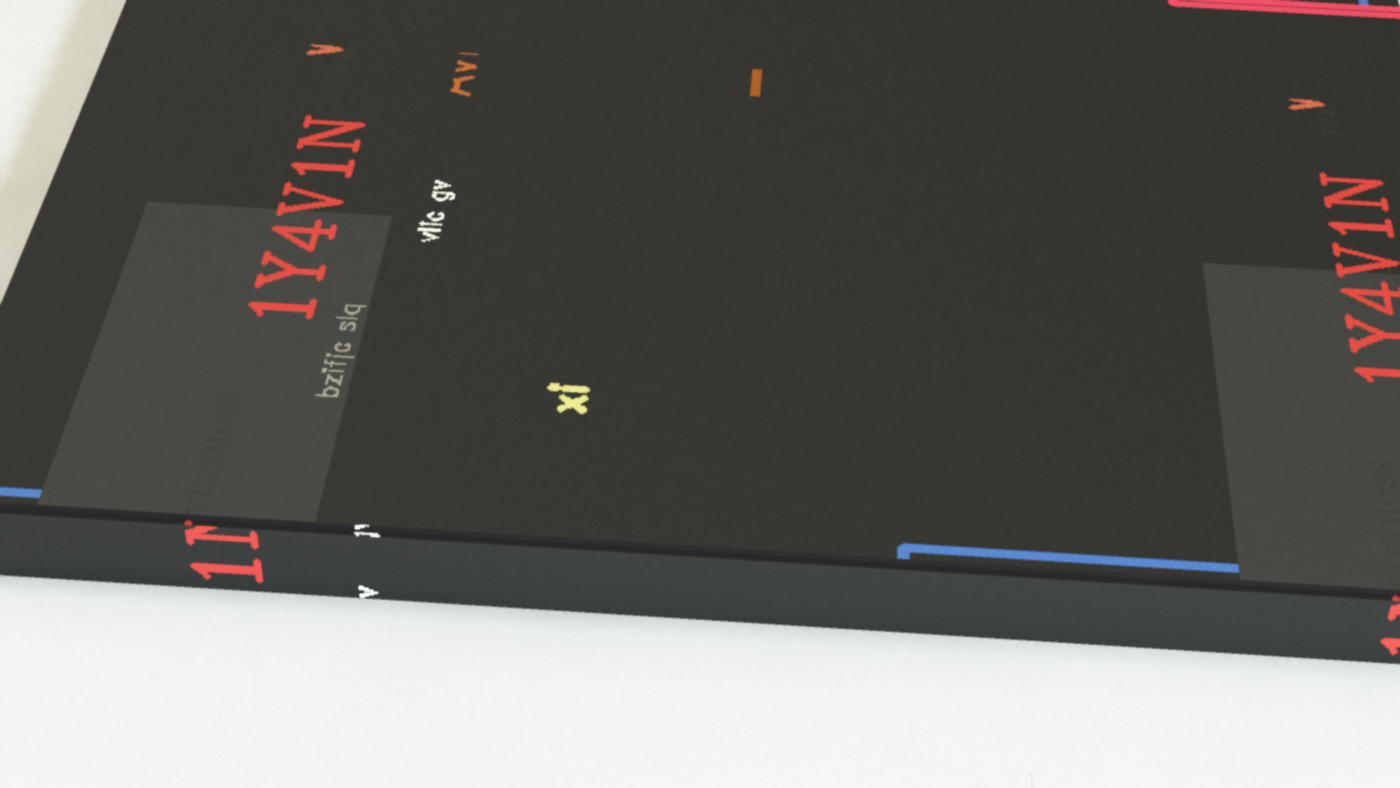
Q: depth from camera for the spot at pixel (1247, 158)
A: About 39.6 cm.
Q: Depth check: which is nearer the camera, the spot at pixel (554, 14) or the spot at pixel (258, 651)?
A: The spot at pixel (258, 651).
Q: How big is the depth gap between the spot at pixel (1295, 150) and the spot at pixel (97, 539)?
A: About 6.0 cm.
Q: The spot at pixel (97, 539) and the spot at pixel (554, 14): distance?
A: About 12.7 cm.
Q: At what distance from the camera does the spot at pixel (674, 400) appear?
A: About 35.3 cm.
